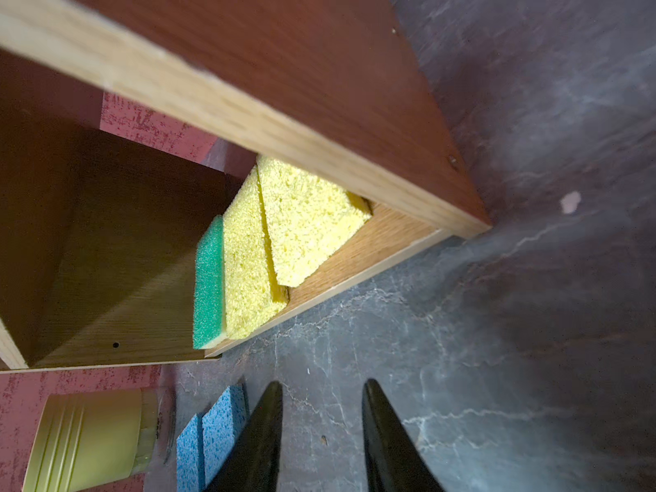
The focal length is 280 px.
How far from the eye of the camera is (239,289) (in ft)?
0.738

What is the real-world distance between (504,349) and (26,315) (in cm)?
28.3

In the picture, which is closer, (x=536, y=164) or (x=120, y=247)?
(x=536, y=164)

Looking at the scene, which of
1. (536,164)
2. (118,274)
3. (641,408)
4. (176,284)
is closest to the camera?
(641,408)

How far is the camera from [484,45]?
0.446 feet

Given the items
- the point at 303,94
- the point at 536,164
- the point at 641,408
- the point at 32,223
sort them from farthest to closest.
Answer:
1. the point at 32,223
2. the point at 536,164
3. the point at 641,408
4. the point at 303,94

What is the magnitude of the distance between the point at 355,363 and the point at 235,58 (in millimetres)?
155

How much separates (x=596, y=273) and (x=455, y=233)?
44 millimetres

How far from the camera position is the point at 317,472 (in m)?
0.175

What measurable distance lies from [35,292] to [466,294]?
282 millimetres

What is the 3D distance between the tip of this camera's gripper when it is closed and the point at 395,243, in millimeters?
72

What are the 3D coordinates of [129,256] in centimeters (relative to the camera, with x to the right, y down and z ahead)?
(-21.0, 1.0, 28.4)

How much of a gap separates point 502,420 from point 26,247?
264 mm

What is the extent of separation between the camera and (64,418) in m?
0.345

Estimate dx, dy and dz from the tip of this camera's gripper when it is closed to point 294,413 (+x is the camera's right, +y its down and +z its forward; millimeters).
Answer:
(-20, 65, 107)

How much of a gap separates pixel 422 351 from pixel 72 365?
28.3 centimetres

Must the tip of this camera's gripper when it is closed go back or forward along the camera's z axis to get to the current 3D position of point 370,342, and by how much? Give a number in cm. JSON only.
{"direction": "forward", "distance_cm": 6.5}

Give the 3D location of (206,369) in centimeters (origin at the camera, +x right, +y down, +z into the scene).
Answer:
(-15.7, 14.9, 35.3)

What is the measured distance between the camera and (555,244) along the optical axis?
104mm

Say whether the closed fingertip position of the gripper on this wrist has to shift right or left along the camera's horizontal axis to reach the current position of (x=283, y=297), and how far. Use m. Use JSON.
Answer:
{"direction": "left", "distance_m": 0.026}

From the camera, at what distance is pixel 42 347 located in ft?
0.728

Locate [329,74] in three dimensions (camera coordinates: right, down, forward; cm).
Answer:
(0.0, -4.6, 7.7)

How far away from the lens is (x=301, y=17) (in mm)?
81

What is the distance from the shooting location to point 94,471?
352 millimetres

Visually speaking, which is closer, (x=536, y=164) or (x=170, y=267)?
(x=536, y=164)

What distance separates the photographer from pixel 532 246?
0.356ft
